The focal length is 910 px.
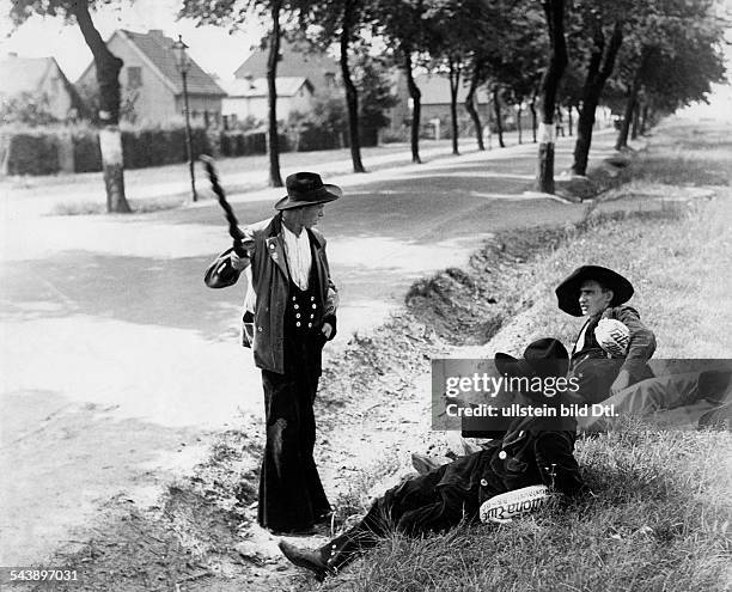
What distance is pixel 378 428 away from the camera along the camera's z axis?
5.14 m

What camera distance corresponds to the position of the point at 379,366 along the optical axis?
19.6ft

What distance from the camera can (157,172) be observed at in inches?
258

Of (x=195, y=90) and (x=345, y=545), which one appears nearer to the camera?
(x=345, y=545)

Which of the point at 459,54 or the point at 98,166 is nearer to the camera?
the point at 98,166

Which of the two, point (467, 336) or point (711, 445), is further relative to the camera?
point (467, 336)

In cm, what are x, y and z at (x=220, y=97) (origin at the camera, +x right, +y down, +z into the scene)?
(-99, -135, 617)

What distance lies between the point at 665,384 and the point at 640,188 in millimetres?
8582

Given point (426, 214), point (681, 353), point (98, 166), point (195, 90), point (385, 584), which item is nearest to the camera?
point (385, 584)

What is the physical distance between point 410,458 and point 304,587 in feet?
3.49

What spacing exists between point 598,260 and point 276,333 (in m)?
3.81

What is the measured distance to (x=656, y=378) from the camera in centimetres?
386

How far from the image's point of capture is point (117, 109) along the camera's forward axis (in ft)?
21.2

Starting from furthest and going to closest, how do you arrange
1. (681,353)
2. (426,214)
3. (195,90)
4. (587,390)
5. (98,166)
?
(426,214) → (98,166) → (195,90) → (681,353) → (587,390)

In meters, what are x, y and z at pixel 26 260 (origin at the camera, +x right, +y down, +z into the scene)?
(-2.45, -0.26, 6.56)

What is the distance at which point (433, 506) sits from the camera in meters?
3.38

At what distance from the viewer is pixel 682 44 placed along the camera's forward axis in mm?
17031

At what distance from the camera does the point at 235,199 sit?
5.39 m

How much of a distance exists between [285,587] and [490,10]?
7.06 m

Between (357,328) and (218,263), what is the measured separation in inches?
117

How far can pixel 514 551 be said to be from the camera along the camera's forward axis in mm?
3146

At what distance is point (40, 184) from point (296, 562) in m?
3.98

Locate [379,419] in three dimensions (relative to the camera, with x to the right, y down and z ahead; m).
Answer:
(0.08, 0.72, 5.27)
